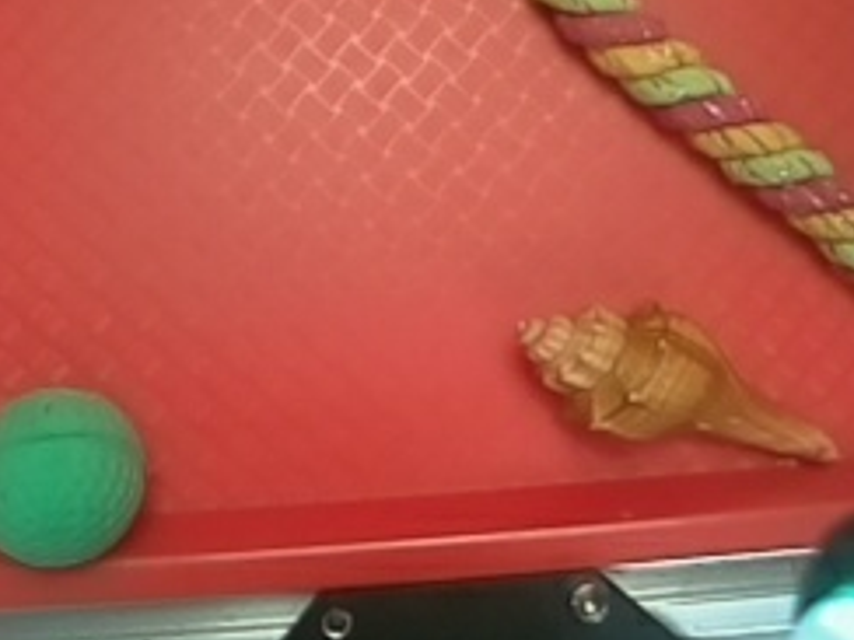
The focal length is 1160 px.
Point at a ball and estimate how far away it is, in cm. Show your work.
Pixel: (57, 477)
Edges: (56, 389), (56, 568)
Size in pixels = 568 − 389 = 179 px
Physical size ≈ 3.8 cm
Distance from the camera = focal length × physical size ÷ size in pixels = 1160 × 3.8 ÷ 179 = 24.6 cm
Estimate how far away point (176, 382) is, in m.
0.272
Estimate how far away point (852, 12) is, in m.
0.276
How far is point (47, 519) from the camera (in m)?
0.240
